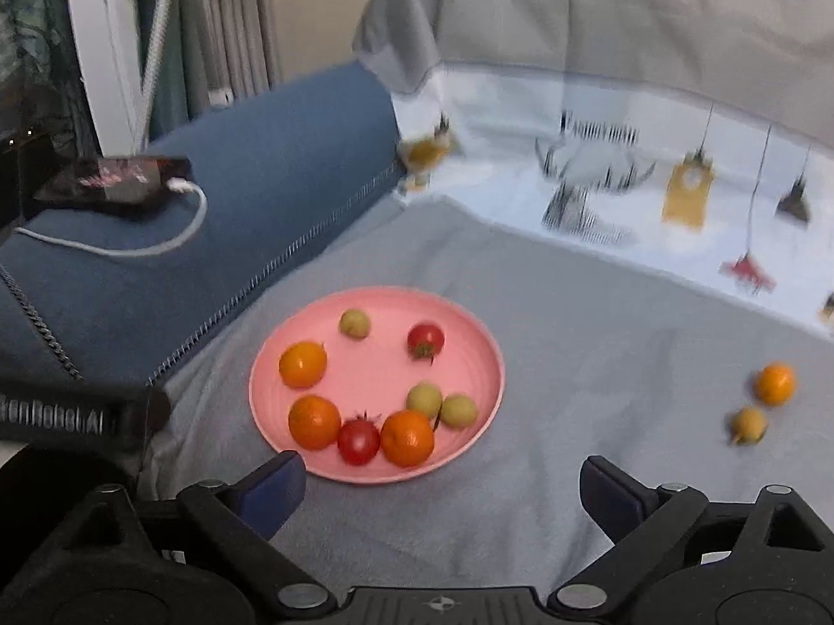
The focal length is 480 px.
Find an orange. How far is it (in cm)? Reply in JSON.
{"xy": [407, 436], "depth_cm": 30.2}
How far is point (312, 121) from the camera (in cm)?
46.7
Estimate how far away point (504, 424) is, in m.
0.347
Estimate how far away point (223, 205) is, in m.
0.358
